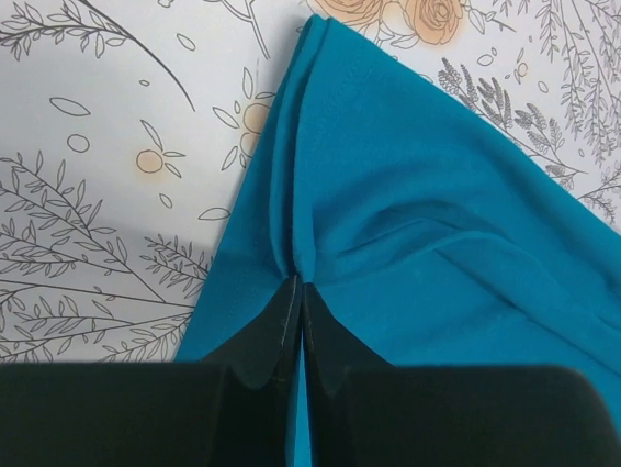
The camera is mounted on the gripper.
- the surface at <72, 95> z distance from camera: 0.133 meters
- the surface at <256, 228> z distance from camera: 0.164 meters
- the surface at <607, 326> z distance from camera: 0.254 meters
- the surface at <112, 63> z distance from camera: 0.136 meters
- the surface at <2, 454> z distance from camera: 0.029 meters
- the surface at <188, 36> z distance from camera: 0.143 meters
